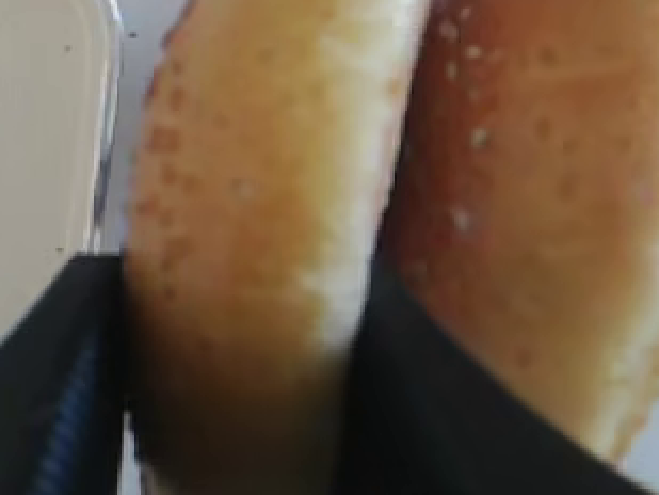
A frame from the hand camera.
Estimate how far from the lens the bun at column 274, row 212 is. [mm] It's about 95 millimetres away.
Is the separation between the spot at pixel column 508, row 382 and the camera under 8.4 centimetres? No
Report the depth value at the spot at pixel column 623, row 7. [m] Estimated at 0.131 metres.
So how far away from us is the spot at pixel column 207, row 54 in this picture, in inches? Somewhere near 4.1 inches.
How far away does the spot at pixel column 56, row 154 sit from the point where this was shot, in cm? Estimated at 21.7 centimetres.
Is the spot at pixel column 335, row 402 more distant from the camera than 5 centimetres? Yes
